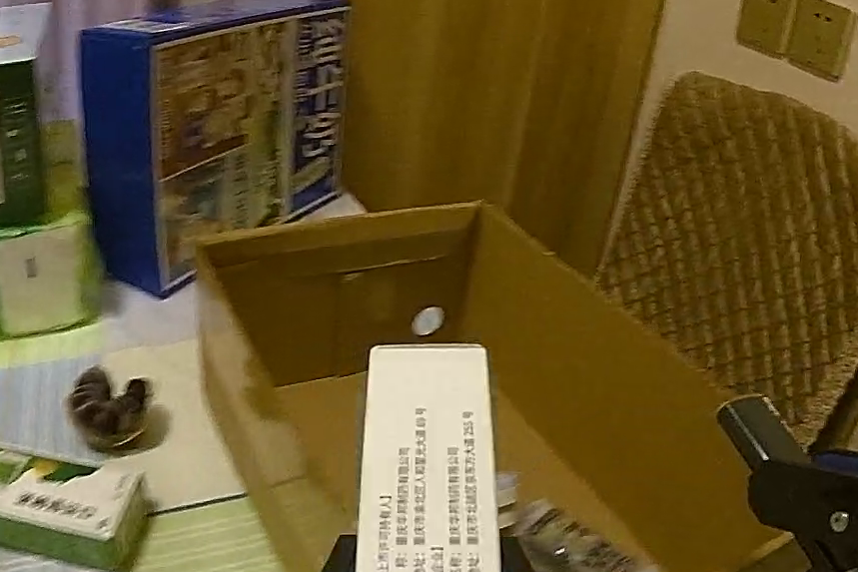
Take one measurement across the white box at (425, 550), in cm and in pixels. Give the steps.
Physical size: about 2.5 cm
Edge pixels: (358, 550), (498, 550)
Size in the image = 498 - 358 = 140 px
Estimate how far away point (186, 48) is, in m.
0.521
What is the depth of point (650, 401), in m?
0.425
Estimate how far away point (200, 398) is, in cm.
52.0
